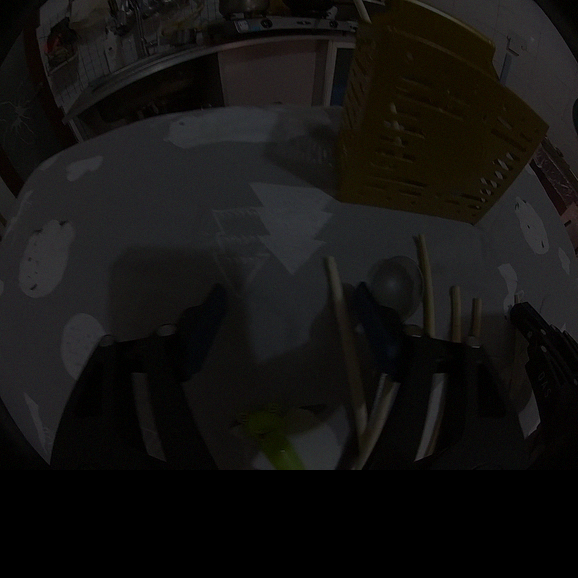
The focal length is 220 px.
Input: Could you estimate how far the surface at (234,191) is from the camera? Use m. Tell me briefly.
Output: The surface at (234,191) sits about 0.165 m away.
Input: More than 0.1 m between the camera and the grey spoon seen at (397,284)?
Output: yes
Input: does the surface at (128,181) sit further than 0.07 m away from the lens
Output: yes
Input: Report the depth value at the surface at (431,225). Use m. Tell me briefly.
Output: Its depth is about 0.158 m.
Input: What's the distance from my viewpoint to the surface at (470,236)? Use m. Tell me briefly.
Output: About 0.153 m from the camera.
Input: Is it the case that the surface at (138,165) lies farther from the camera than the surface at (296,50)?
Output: no
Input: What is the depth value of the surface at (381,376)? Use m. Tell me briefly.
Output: Looks like 0.099 m.
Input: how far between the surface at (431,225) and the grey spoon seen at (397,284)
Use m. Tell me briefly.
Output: Roughly 0.069 m.
